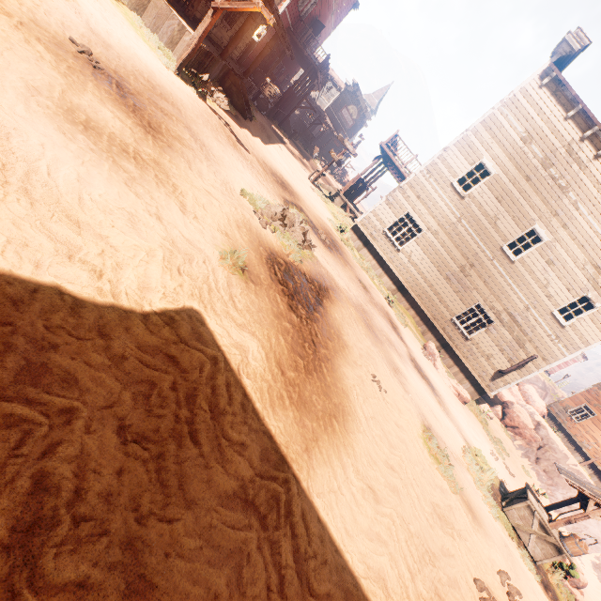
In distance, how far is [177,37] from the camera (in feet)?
32.0

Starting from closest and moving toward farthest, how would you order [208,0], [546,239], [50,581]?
[50,581], [208,0], [546,239]

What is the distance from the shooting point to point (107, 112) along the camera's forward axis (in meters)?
4.55

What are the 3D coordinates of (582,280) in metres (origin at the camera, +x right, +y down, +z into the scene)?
(13.26, -0.95, 14.12)

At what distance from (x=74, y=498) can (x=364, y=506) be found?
311 cm

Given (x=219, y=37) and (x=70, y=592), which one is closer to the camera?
(x=70, y=592)

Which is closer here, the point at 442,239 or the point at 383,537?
the point at 383,537

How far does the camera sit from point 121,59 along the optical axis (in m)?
6.43

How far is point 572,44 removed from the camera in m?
12.3

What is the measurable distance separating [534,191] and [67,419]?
18229mm

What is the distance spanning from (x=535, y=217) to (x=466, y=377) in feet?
28.7

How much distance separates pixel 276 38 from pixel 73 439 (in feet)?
62.9

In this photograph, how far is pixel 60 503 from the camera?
159cm

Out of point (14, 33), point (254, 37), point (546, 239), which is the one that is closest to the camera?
point (14, 33)

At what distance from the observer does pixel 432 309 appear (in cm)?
1636

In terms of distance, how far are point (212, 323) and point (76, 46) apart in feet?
18.5

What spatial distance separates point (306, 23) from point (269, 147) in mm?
15692

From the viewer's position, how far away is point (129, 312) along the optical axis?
2666 mm

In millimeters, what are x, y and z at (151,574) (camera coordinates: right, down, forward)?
(-854, 1571, 1725)

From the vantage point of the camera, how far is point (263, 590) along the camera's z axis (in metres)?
2.12

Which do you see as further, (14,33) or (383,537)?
(14,33)

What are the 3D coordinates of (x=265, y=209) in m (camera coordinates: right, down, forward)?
(-0.86, -2.21, 7.33)

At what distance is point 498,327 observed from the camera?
614 inches
